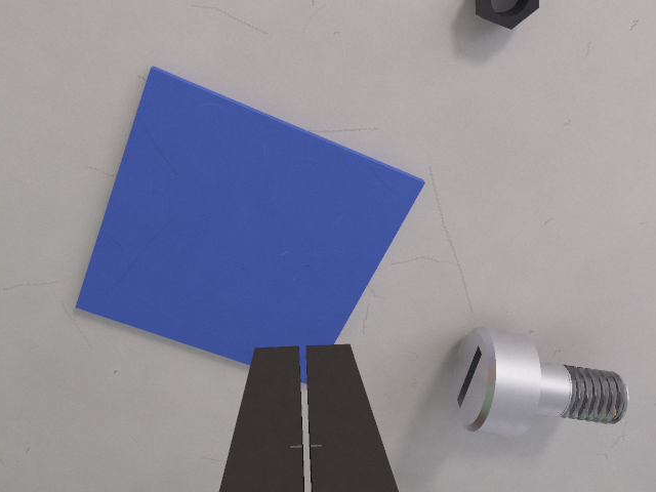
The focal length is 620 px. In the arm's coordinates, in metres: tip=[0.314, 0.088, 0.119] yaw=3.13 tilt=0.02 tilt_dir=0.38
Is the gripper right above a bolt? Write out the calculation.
Bolt: pixel (516, 386)
Going straight down, the gripper lands at: (301, 160)
Offset right in the picture ~ 0.057 m
Offset up in the picture ~ -0.057 m
Picture right, in the arm's axes = (cos(yaw), sin(yaw)) = (cos(3.13), sin(3.13)) = (-1.000, 0.012)
Picture up, in the arm's axes = (-sin(yaw), cos(yaw)) = (-0.012, -1.000)
Move = offset right * picture right + offset up * picture up = 0.057 * (-1.000, 0.012) + (-0.057) * (-0.012, -1.000) = (-0.056, 0.058) m
Target = tip + move = (0.314, 0.088) + (-0.056, 0.058) = (0.258, 0.146) m
Distance to move = sqrt((-0.056)**2 + 0.058**2) = 0.081 m
Lined up (within 0.02 m)? 0.081 >= 0.02, so no
